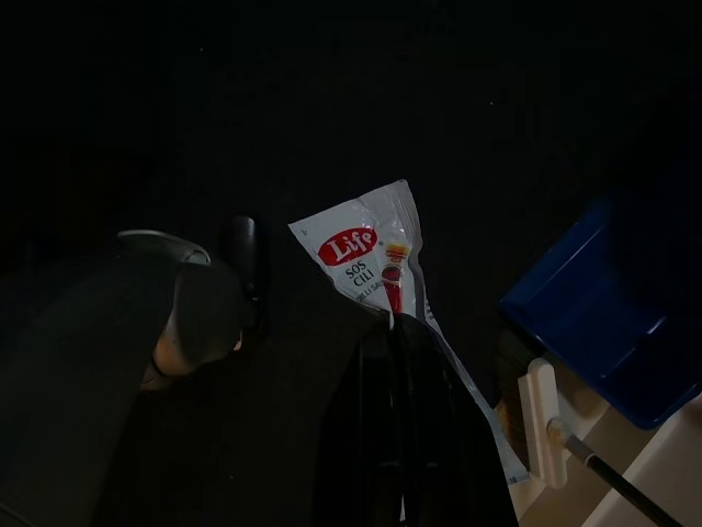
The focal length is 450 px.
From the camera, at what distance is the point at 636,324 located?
63.3 centimetres

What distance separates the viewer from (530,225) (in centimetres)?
62.6

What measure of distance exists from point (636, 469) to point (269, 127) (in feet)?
2.002

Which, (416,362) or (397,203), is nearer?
(416,362)

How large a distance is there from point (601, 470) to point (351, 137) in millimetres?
466

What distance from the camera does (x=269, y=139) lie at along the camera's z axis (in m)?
0.584

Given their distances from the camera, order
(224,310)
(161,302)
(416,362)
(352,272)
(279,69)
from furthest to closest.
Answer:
(279,69) → (224,310) → (161,302) → (352,272) → (416,362)

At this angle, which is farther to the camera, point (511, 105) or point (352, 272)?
point (511, 105)

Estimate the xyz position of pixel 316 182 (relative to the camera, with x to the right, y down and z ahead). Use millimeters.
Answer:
(-48, -103, 599)

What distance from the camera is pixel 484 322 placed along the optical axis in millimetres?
632

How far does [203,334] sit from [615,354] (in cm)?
60.1

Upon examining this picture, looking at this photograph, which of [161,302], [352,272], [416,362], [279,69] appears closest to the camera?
[416,362]

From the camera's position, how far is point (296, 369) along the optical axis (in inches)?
25.16

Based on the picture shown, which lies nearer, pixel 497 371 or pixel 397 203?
pixel 397 203

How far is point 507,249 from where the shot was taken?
24.75 inches

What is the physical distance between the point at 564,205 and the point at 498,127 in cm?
14.6

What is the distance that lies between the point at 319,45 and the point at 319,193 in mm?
189

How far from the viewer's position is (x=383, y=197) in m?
0.132

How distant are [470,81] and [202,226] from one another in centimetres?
41.2

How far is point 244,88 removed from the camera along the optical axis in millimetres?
569

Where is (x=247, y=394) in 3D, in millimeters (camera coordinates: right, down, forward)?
(-152, 197, 639)

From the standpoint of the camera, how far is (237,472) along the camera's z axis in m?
0.659

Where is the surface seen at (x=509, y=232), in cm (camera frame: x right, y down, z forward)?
(22.4, -3.8, 62.6)
